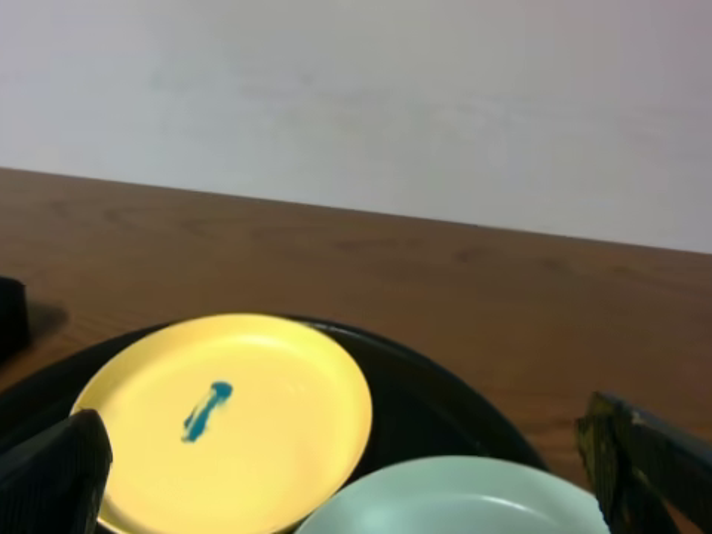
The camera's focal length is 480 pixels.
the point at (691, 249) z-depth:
59.2 centimeters
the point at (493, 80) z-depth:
54.6 centimeters
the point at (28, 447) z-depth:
7.4 centimeters
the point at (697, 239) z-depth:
58.5 centimeters
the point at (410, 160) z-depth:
60.3 centimeters
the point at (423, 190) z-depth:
61.8 centimeters
